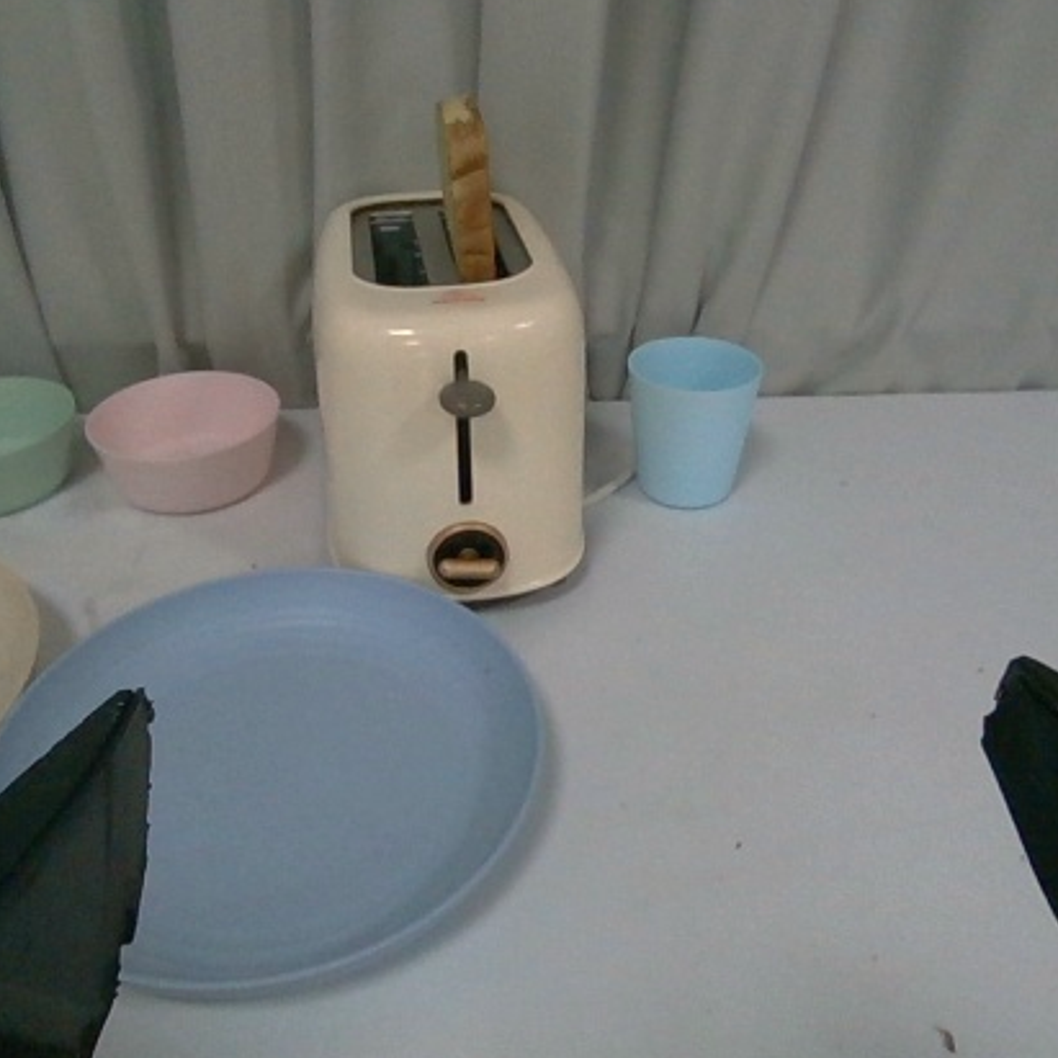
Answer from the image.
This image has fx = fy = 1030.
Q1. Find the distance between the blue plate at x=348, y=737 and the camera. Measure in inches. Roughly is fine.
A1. That's 18 in.

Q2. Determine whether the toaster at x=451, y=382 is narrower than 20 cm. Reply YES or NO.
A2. YES

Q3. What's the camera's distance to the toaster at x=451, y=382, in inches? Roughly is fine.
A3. Approximately 18 in.

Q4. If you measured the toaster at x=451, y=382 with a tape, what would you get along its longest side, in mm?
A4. Somewhere around 183 mm.

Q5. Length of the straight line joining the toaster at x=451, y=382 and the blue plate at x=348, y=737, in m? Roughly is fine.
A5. roughly 0.16 m

